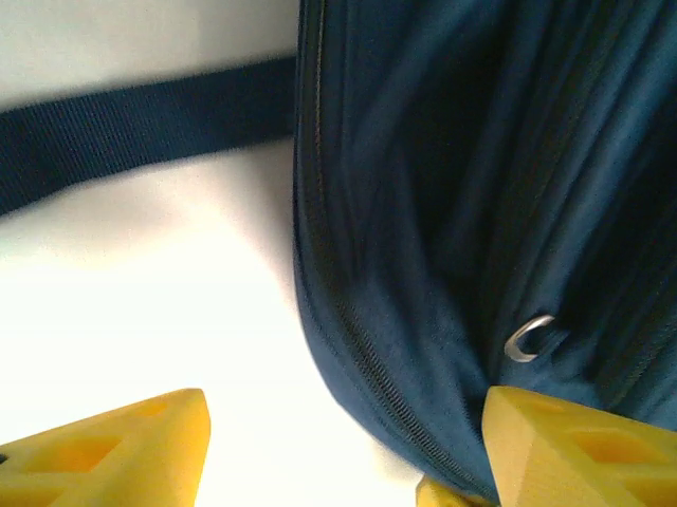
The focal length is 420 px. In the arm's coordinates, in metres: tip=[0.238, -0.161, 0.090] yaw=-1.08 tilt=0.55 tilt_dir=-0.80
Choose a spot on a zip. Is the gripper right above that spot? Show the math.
Zip: pixel (365, 358)
Where the gripper would land: (247, 300)
Offset right in the image ≈ 0.017 m
Offset up in the image ≈ -0.002 m
Image right, in the arm's axes = (cos(yaw), sin(yaw)) = (cos(-1.08), sin(-1.08)) = (0.471, -0.882)
Image up, in the arm's axes = (-sin(yaw), cos(yaw)) = (0.882, 0.471)
Move = offset right · image right + offset up · image up = 0.017 · (0.471, -0.882) + (-0.002) · (0.882, 0.471) = (0.006, -0.016) m
Goal = tip + move = (0.238, -0.161) + (0.006, -0.016) = (0.244, -0.177) m
Distance to move = √(0.006² + (-0.016)²) = 0.017 m
Lined up (within 0.02 m)? 0.017 < 0.02, so yes
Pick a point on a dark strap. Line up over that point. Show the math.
Dark strap: pixel (61, 143)
Where the gripper would land: (247, 300)
Offset right in the image ≈ -0.048 m
Offset up in the image ≈ 0.057 m
Image right, in the arm's axes = (cos(yaw), sin(yaw)) = (cos(-1.08), sin(-1.08)) = (0.471, -0.882)
Image up, in the arm's axes = (-sin(yaw), cos(yaw)) = (0.882, 0.471)
Move = offset right · image right + offset up · image up = -0.048 · (0.471, -0.882) + 0.057 · (0.882, 0.471) = (0.028, 0.069) m
Goal = tip + move = (0.238, -0.161) + (0.028, 0.069) = (0.266, -0.092) m
Distance to move = √(0.028² + 0.069²) = 0.074 m
Lined up before the move (within 0.02 m)? 0.074 ≥ 0.02, so no
